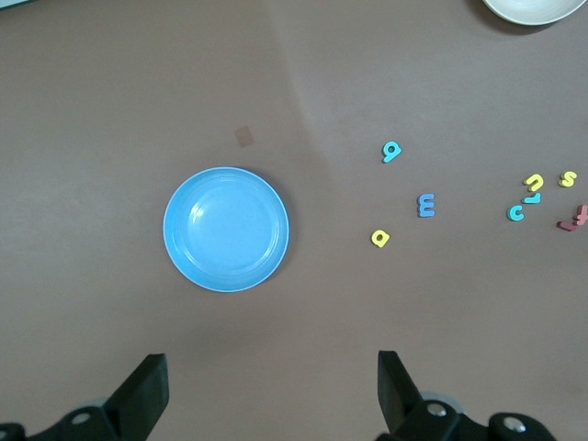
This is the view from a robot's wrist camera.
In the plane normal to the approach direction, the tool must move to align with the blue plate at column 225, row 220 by 4.2in left and 1.3in up.
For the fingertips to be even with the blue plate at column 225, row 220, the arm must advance 16.4in.
